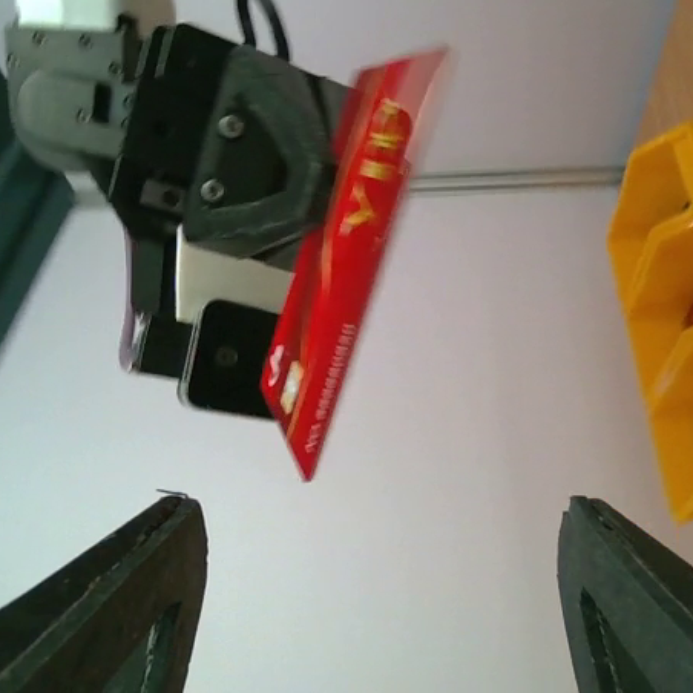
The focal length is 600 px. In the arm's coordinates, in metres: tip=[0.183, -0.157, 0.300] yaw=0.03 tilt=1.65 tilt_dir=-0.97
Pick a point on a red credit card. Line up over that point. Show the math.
Red credit card: pixel (387, 124)
Where the gripper would land: right of the picture
Gap right in the picture ≈ -0.017 m
Gap up in the picture ≈ -0.075 m
Picture right, in the arm's axes = (cos(yaw), sin(yaw)) = (cos(0.03), sin(0.03)) = (1.000, 0.030)
Picture up, in the arm's axes = (-sin(yaw), cos(yaw)) = (-0.030, 1.000)
Move = gap right × picture right + gap up × picture up = -0.017 × (1.000, 0.030) + (-0.075) × (-0.030, 1.000) = (-0.015, -0.076) m
Target = tip + move = (0.183, -0.157) + (-0.015, -0.076) = (0.168, -0.233) m
Distance to move = √((-0.015)² + (-0.076)²) = 0.077 m
Already lined up (within 0.02 m)? 0.077 ≥ 0.02, so no
